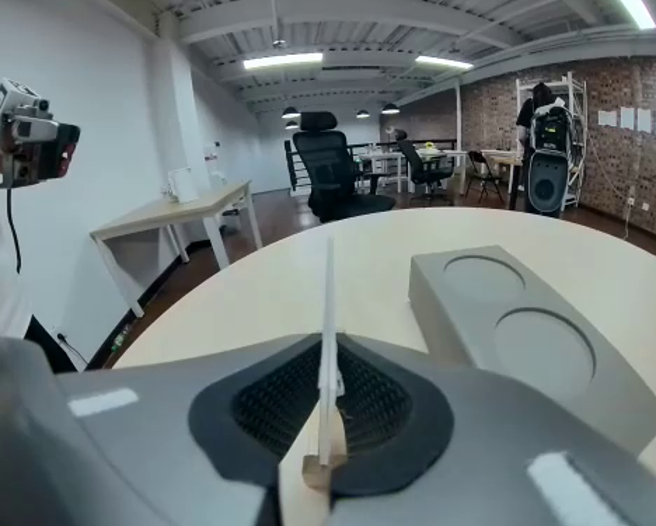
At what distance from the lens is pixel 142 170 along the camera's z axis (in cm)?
147.0

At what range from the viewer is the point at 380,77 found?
419.8 cm

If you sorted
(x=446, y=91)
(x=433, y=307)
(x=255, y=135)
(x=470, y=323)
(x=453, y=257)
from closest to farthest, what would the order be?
(x=470, y=323)
(x=433, y=307)
(x=453, y=257)
(x=446, y=91)
(x=255, y=135)

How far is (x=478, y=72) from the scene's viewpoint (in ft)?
9.159

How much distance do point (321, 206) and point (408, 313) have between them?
1216 millimetres

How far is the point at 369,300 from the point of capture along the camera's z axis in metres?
0.289

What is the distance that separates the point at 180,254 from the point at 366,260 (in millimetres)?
2397

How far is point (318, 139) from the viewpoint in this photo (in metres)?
1.445

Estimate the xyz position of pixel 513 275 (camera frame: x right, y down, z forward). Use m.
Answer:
(0.183, 0.018, 0.173)

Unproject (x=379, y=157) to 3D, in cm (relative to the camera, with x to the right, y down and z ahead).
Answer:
(84.2, -169.4, 313.3)

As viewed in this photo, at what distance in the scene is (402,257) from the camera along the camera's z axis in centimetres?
37.5

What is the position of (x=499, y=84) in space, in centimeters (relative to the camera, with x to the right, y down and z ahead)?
(335.2, -328.0, 252.5)

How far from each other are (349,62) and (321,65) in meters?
0.575

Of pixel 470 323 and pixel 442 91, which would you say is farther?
pixel 442 91

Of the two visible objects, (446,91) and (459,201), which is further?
(446,91)

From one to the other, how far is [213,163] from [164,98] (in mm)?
1289

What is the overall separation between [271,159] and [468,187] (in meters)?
4.874

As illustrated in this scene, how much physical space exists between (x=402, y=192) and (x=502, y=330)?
3.886 meters

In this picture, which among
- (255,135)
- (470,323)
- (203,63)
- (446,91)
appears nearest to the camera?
(470,323)

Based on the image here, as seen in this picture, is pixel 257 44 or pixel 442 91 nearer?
pixel 257 44

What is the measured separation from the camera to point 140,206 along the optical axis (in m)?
1.446

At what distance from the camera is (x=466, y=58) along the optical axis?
8.688 feet

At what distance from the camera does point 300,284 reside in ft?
1.120
